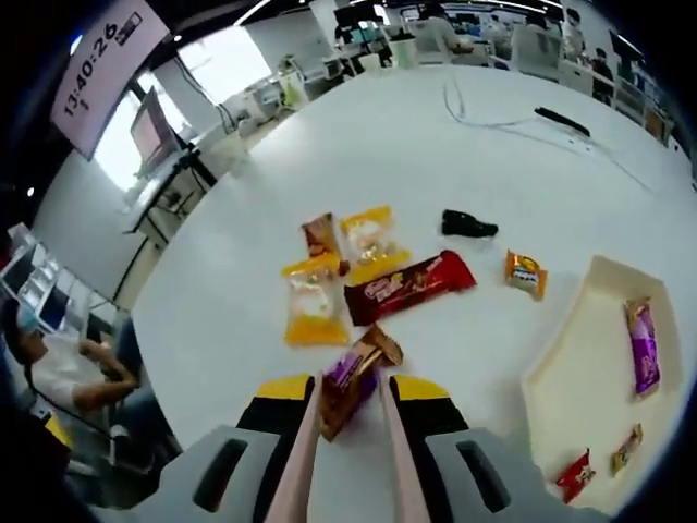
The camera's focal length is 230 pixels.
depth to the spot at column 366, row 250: 18.6 centimetres.
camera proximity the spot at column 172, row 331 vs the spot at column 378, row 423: The spot at column 378, row 423.
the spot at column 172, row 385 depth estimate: 19.5 centimetres.
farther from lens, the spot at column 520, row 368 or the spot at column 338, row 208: The spot at column 338, row 208.
